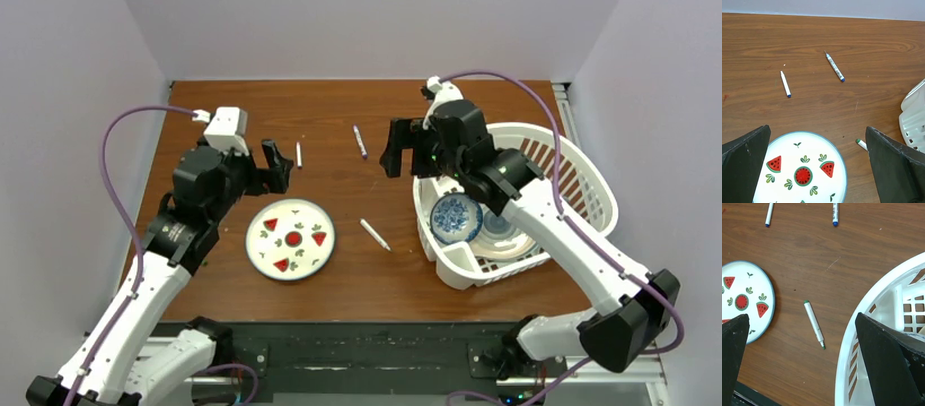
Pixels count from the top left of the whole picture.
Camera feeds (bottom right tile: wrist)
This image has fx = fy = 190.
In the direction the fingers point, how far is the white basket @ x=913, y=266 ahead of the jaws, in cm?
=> 8.2 centimetres
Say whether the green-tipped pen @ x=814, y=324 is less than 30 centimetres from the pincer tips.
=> yep
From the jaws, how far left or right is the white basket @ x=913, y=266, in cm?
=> right 13.0 centimetres
